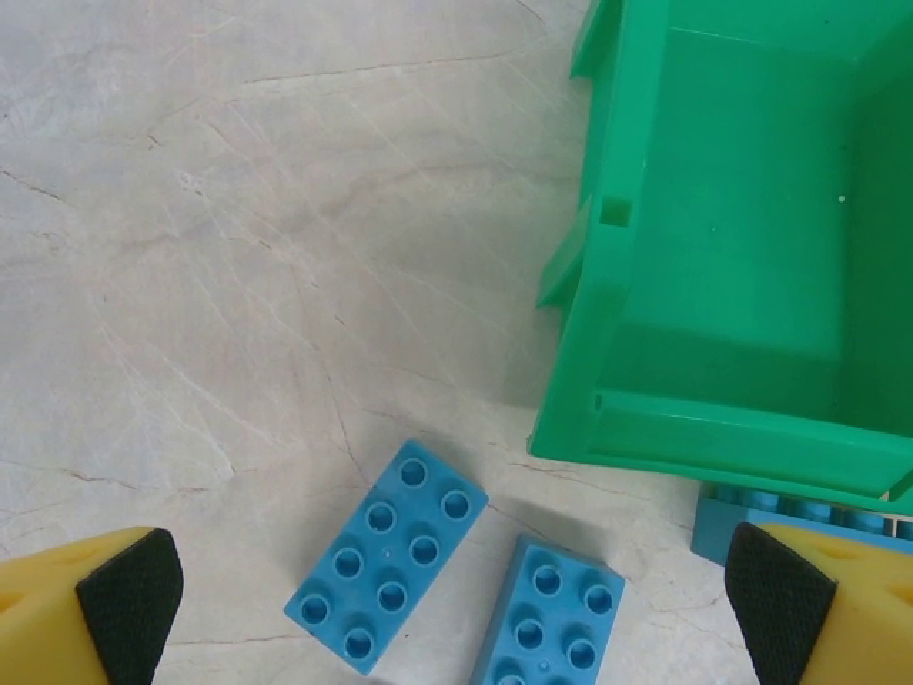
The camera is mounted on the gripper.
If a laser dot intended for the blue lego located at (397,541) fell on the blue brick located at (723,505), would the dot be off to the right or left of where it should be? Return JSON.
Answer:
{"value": "right"}
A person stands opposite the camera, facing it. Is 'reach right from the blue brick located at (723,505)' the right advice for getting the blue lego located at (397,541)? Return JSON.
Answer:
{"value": "yes"}
